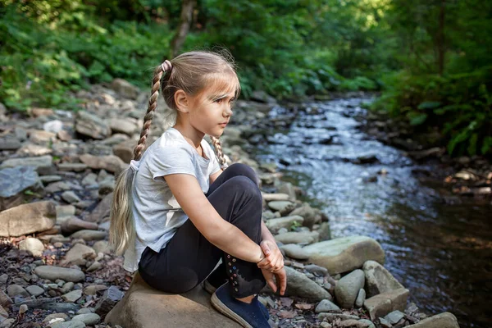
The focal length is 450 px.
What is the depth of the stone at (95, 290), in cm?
248.4
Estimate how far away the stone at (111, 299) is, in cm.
220.9
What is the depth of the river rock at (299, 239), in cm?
352.3
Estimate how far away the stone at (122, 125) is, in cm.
600.0
